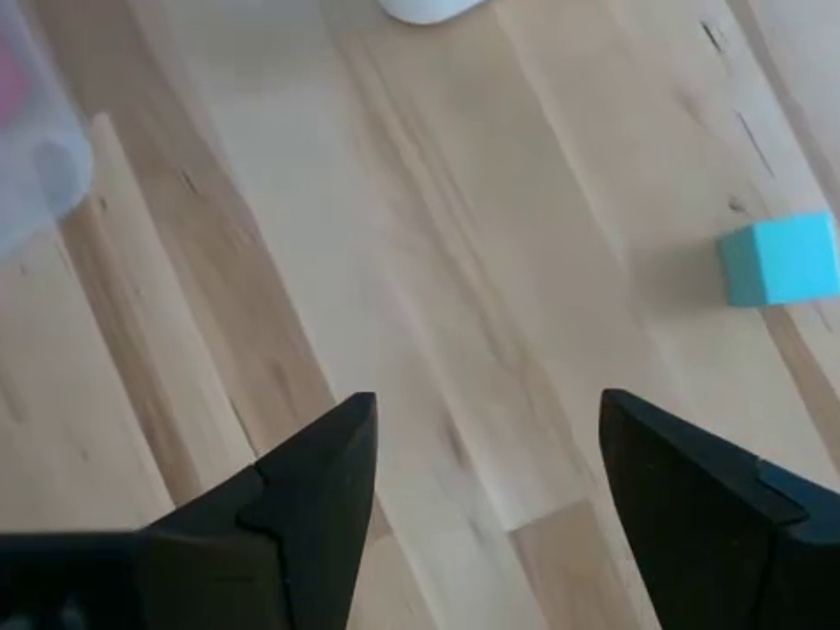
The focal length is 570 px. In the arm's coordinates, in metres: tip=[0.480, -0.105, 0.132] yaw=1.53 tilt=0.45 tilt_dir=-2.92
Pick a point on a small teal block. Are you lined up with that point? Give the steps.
Small teal block: pixel (781, 261)
Going straight down, the gripper lands at: (507, 382)
Gap right in the image ≈ 0.100 m
Gap up in the image ≈ 0.046 m
Image right, in the arm's axes = (cos(yaw), sin(yaw)) = (cos(1.53), sin(1.53)) = (0.041, 0.999)
Image up, in the arm's axes = (-sin(yaw), cos(yaw)) = (-0.999, 0.041)
Move = gap right × image right + gap up × image up = 0.100 × (0.041, 0.999) + 0.046 × (-0.999, 0.041) = (-0.042, 0.102) m
Target = tip + move = (0.480, -0.105) + (-0.042, 0.102) = (0.438, -0.003) m
Distance to move = √((-0.042)² + 0.102²) = 0.110 m
Lined up (within 0.02 m)? 0.110 ≥ 0.02, so no
